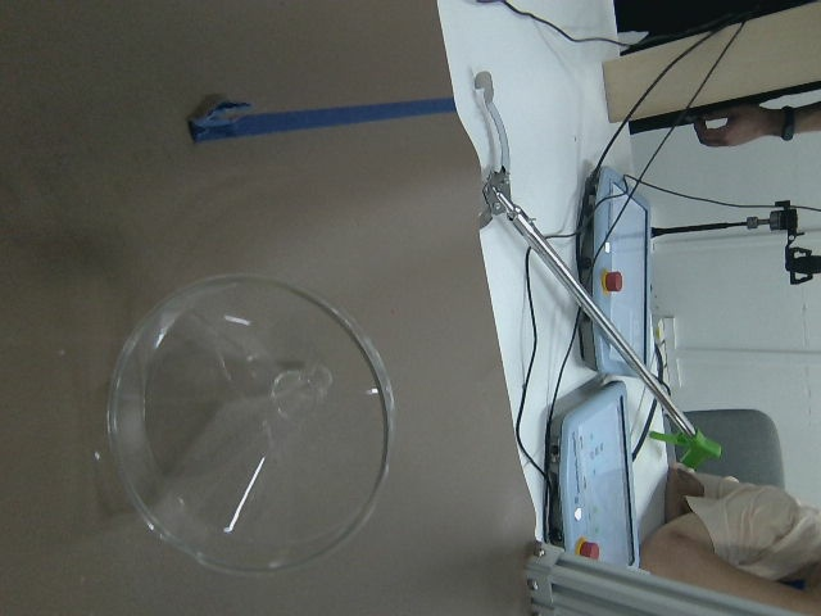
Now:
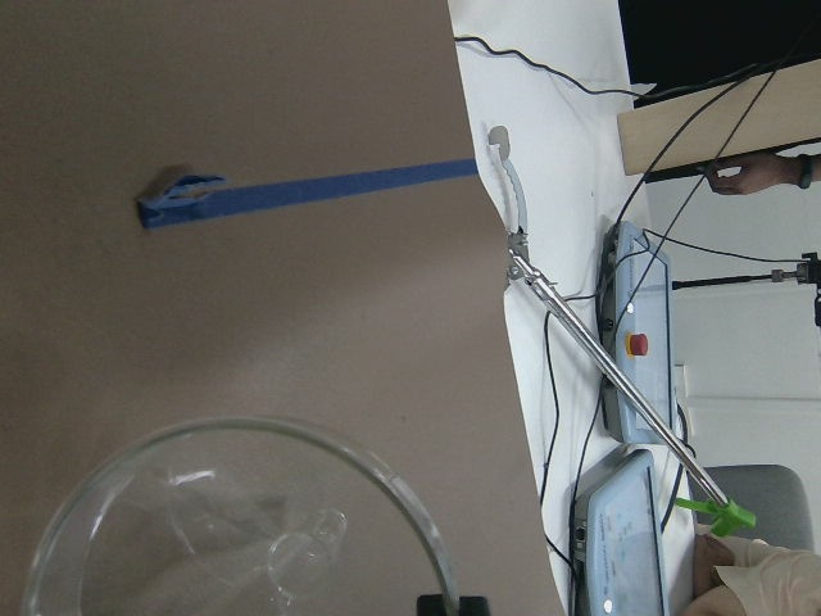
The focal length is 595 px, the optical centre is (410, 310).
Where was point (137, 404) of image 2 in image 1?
[191, 273]
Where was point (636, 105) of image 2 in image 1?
[622, 54]
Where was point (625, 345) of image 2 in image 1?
[601, 281]
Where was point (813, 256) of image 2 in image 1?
[786, 204]
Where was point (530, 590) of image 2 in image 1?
[500, 467]
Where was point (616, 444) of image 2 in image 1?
[592, 374]
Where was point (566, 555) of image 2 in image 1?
[542, 468]
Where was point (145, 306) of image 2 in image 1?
[195, 200]
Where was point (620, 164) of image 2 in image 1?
[604, 111]
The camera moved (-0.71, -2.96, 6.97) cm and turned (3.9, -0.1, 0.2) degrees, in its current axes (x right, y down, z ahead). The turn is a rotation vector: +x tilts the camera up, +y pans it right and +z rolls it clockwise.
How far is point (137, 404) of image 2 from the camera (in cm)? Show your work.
Same point in image 1: (191, 273)
Lens distortion: small
Without the rotation = (191, 273) rotated by (-3.9, 0.1, -0.2) degrees = (193, 314)
Parallax in y = 314 − 404 = -90 px
Pixels from centre = 314 − 310 = 4 px
Depth = (focal length × move down − pixels from centre × move ahead) ÷ parallax = (595 × (-2.96) − 4 × 6.97) ÷ (-90) = (-1761.2 − 27.88) ÷ (-90) = -1789.08 ÷ (-90) = 19.9 cm
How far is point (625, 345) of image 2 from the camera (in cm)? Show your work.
Same point in image 1: (601, 281)
Lens distortion: small
Without the rotation = (601, 281) rotated by (-3.9, 0.1, -0.2) degrees = (602, 321)
Parallax in y = 321 − 345 = -24 px
Pixels from centre = 321 − 310 = 11 px
Depth = (focal length × move down − pixels from centre × move ahead) ÷ parallax = (595 × (-2.96) − 11 × 6.97) ÷ (-24) = (-1761.2 − 76.67) ÷ (-24) = -1837.87 ÷ (-24) = 76.6 cm
